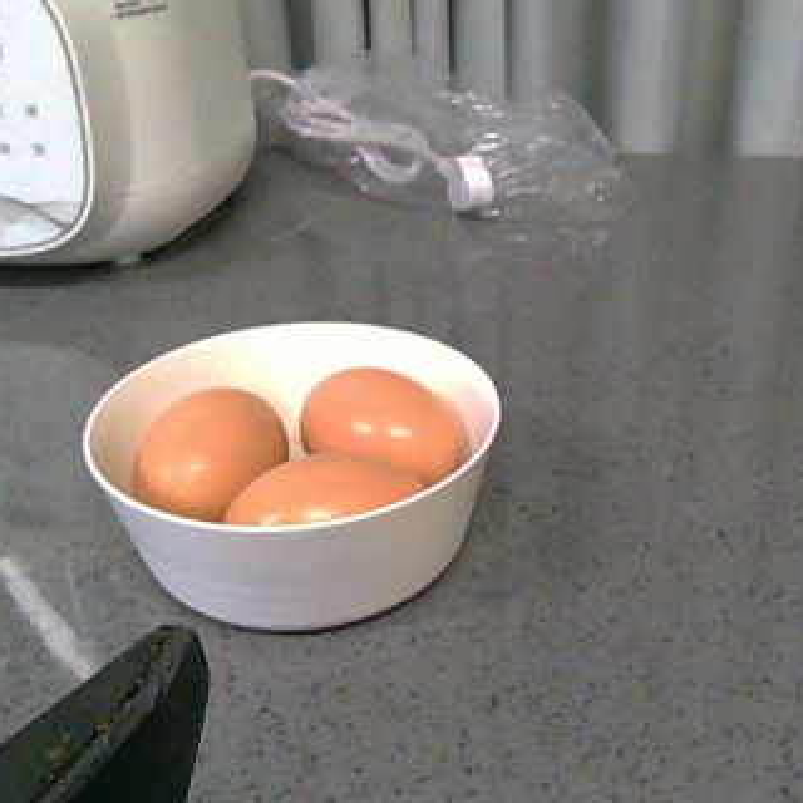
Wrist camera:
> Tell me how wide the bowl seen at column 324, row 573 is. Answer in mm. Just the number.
105
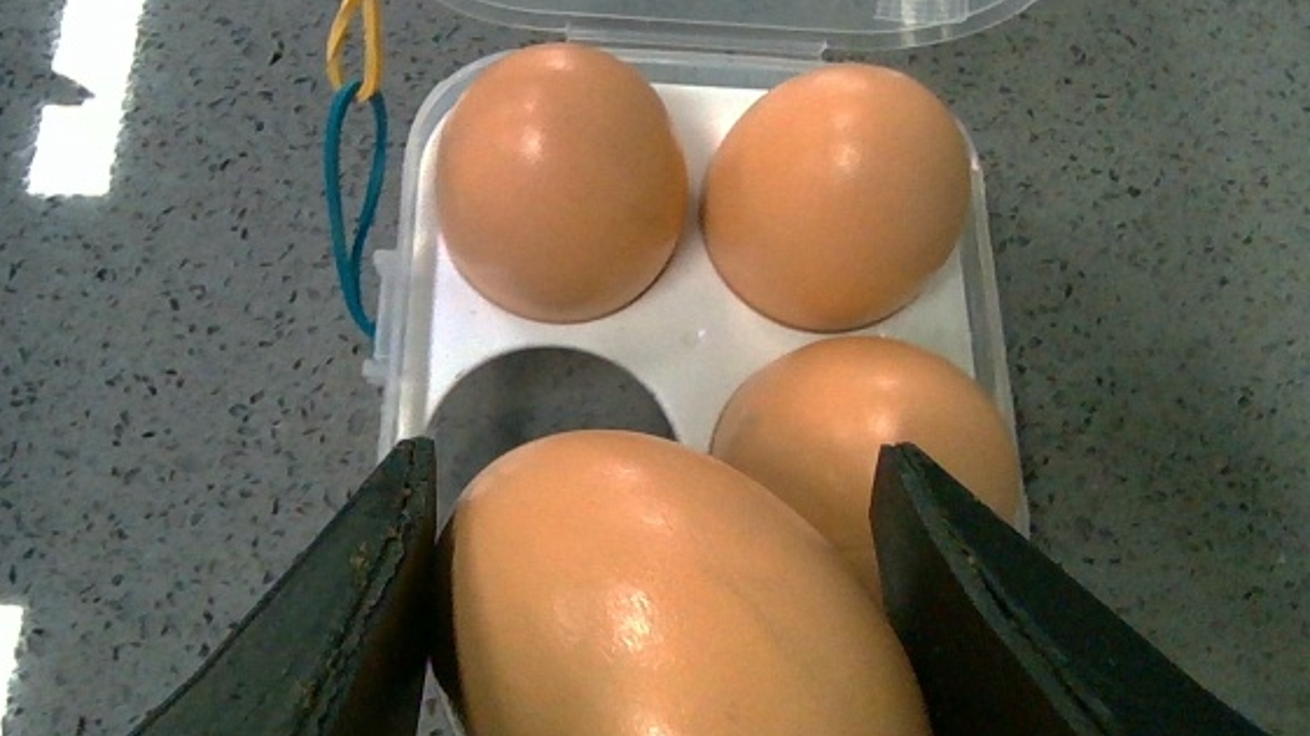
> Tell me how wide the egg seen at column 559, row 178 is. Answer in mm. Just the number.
40
